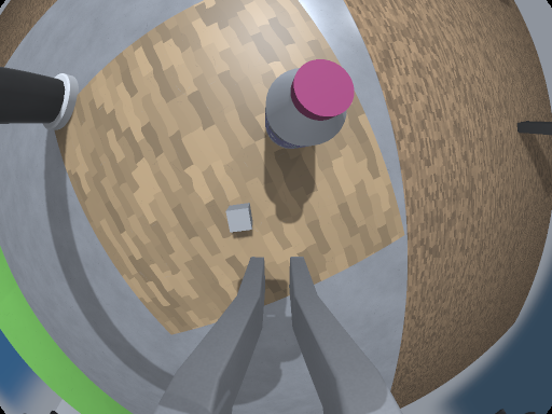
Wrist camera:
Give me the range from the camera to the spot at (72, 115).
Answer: 18.9 cm
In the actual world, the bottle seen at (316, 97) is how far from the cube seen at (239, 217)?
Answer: 15.3 cm
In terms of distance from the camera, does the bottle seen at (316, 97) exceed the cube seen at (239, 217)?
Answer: No
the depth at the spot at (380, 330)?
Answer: 31.3 cm
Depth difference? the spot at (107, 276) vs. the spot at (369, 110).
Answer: 3.8 cm
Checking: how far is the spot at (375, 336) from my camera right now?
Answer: 31.7 cm
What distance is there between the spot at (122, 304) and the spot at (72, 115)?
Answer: 31.8 cm
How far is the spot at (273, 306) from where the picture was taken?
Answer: 28.0 cm
